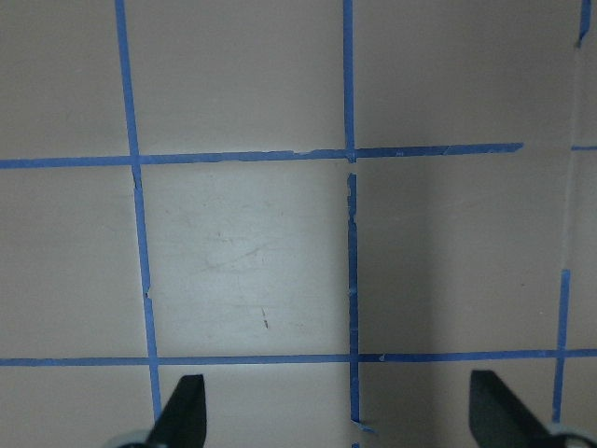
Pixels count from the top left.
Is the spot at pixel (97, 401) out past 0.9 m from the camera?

no

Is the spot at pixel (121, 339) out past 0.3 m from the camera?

yes

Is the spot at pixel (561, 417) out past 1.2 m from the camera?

no

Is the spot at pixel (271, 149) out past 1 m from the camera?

no

